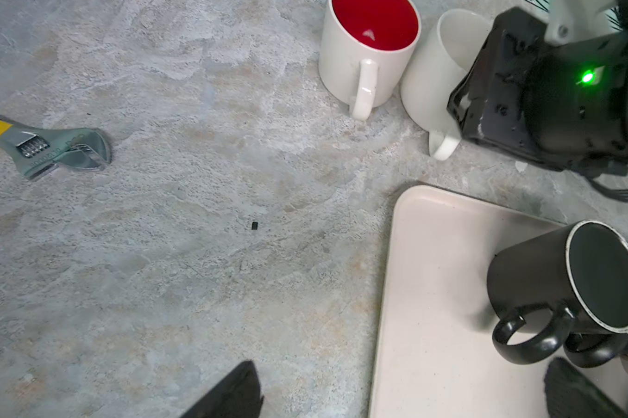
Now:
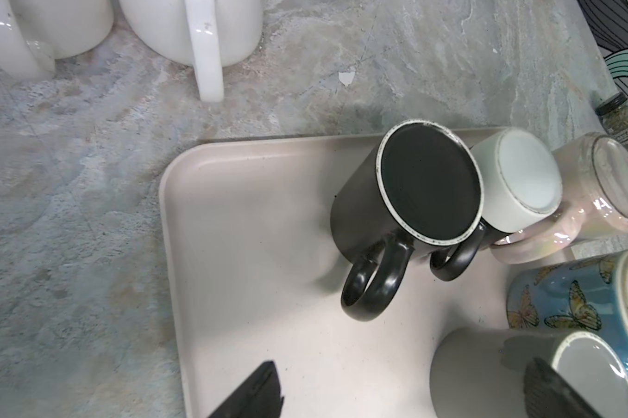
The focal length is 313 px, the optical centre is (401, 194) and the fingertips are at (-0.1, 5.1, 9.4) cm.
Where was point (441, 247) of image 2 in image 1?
[593, 332]
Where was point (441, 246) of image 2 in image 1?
[596, 331]
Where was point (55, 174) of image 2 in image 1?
[341, 175]
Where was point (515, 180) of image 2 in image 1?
out of view
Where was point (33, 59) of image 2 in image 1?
[368, 111]
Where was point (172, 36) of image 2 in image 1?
[426, 111]
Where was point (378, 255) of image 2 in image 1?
[528, 315]
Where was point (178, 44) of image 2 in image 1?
[427, 117]
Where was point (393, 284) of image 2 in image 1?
[554, 344]
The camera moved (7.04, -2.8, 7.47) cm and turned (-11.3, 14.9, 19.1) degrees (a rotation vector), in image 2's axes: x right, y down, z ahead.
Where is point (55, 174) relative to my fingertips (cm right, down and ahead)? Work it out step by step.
In image 1: (341, 175)
Lens distortion: small
Without the rotation = (341, 175) rotated by (11.3, -14.9, -19.1) degrees = (234, 146)
Shift in x = 234 - 55 = 179 px
Pixels from centre = 234 - 401 = -167 px
Depth = (focal length * move right - pixels from centre * move ahead) / shift = (313 * 7.04 - (-167) * 7.47) / 179 = (2203.52 - (-1247.49)) / 179 = 3451.01 / 179 = 19.3 cm
Right of the camera = (x - centre x) * depth / focal length = (55 - 401) * 19.3 / 313 = -21.3 cm
Down from the camera = (y - centre y) * depth / focal length = (174 - 194) * 19.3 / 313 = -1.2 cm
Offset = (right, down, depth) - fingertips = (-21.3, -1.2, 19.3) - (-0.1, 5.1, 9.4) = (-21.2, -6.3, 9.9) cm
Would closing now pinch that exact spot? no
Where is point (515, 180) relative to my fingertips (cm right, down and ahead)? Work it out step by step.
In image 1: out of view, so can't triangulate
Depth by eye ≈ 22.0 cm
Right of the camera = (x - centre x) * depth / focal length = (515 - 401) * 22.0 / 313 = 8.0 cm
Down from the camera = (y - centre y) * depth / focal length = (180 - 194) * 22.0 / 313 = -1.0 cm
Offset = (right, down, depth) - fingertips = (8.0, -1.0, 22.0) - (-0.1, 5.1, 9.4) = (8.1, -6.1, 12.6) cm
Would closing now pinch that exact spot? no
